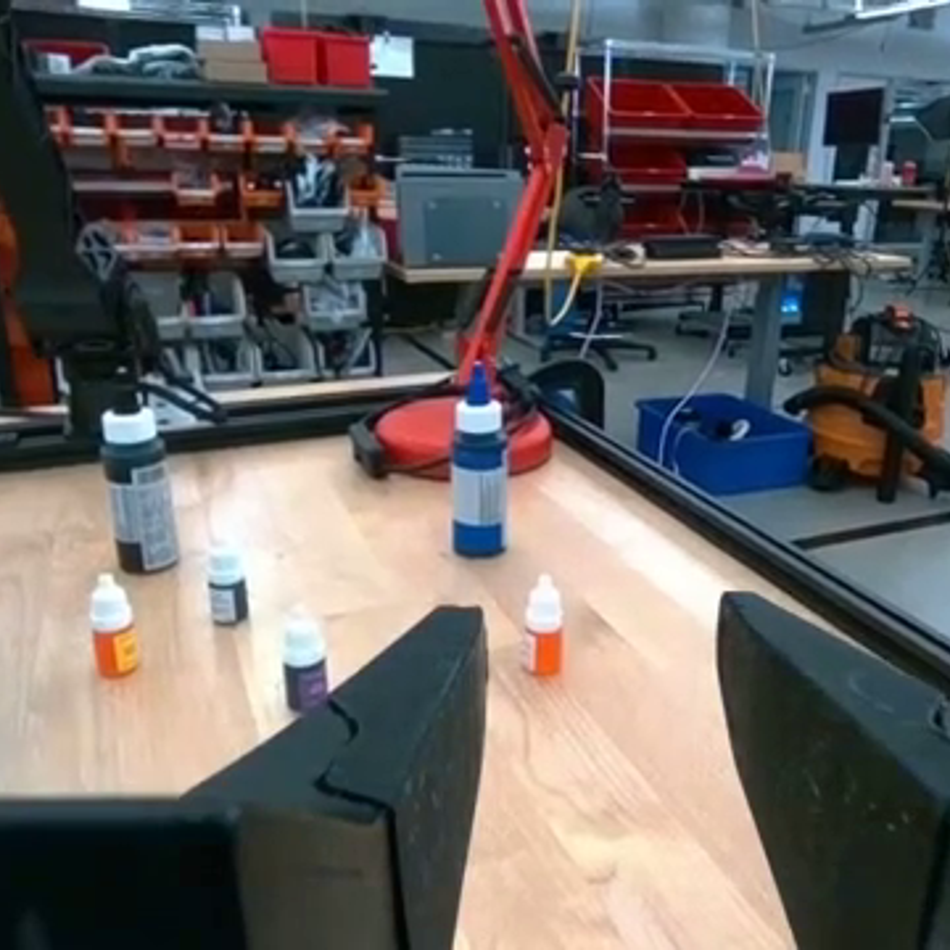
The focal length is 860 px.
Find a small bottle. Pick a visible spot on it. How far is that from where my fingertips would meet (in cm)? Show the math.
Where the fingertips would meet: pixel (604, 623), depth ≈ 10.9 cm
Small bottle: pixel (109, 605), depth ≈ 40.1 cm
Forward = object depth - fingertip depth = 40.1 - 10.9 = 29.2 cm
Right of the fingertips ≈ -20.5 cm
Down from the fingertips ≈ 4.2 cm
Total distance = √(forward² + right² + down²) = √(29.2² + (-20.5)² + 4.2²) = 35.9 cm
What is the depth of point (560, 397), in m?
0.806
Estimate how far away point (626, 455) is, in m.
0.676
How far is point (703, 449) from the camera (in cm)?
282.6
